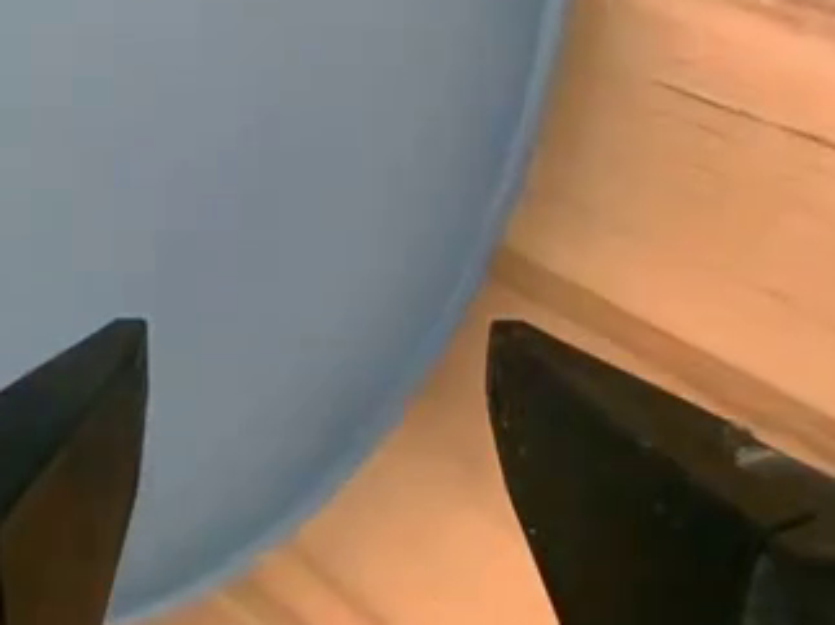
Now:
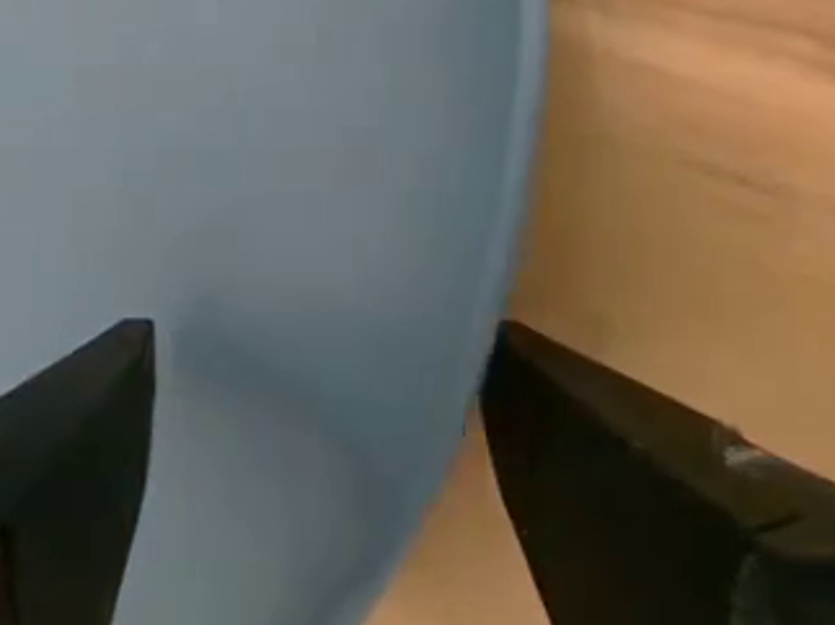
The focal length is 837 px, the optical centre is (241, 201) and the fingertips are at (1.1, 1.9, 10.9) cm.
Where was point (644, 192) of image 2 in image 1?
[636, 112]
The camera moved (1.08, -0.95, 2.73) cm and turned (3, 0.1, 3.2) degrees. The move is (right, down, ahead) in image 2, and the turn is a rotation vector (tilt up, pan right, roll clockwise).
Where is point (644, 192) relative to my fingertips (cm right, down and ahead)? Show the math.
Same point in image 1: (636, 112)
Lens distortion: small
With the camera's turn undone = (636, 112) rotated by (-3, -0.1, -3.2) degrees = (628, 134)
Disparity in y = 134 - 192 = -58 px
Pixels from centre = 134 - 201 = -67 px
Depth = (focal length * move down - pixels from centre * move ahead) / disparity = (837 * (-0.95) - (-67) * 2.73) / (-58) = (-795.15 - (-182.91)) / (-58) = -612.24 / (-58) = 10.6 cm
Right of the camera = (x - centre x) * depth / focal length = (644 - 241) * 10.6 / 837 = 5.1 cm
Down from the camera = (y - centre y) * depth / focal length = (192 - 201) * 10.6 / 837 = -0.1 cm
Offset = (right, down, depth) - fingertips = (5.1, -0.1, 10.6) - (1.1, 1.9, 10.9) = (4.0, -2.0, -0.3) cm
Is that point where the fingertips would close? no
